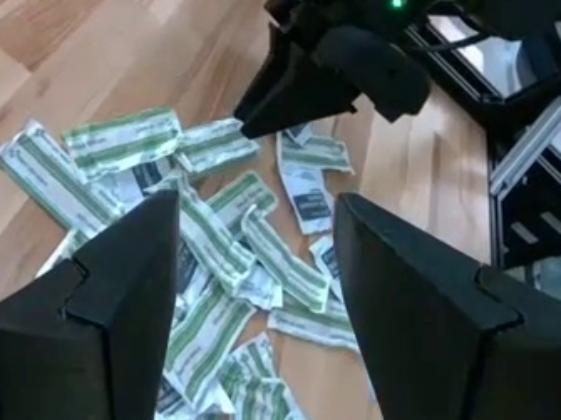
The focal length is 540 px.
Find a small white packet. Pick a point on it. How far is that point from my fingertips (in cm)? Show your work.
Where the fingertips would meet: at (261, 227), depth ≈ 11.0 cm
Small white packet: at (113, 144), depth ≈ 34.4 cm
Ahead = object depth - fingertip depth = 34.4 - 11.0 = 23.4 cm
Right of the fingertips ≈ -7.2 cm
Down from the fingertips ≈ -1.1 cm
Total distance = sqrt(ahead^2 + right^2 + down^2) = sqrt(23.4^2 + (-7.2)^2 + (-1.1)^2) = 24.5 cm
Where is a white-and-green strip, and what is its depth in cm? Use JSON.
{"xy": [247, 193], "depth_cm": 39.2}
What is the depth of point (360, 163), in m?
0.50
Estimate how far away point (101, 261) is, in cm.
7.5
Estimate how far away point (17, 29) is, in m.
0.35
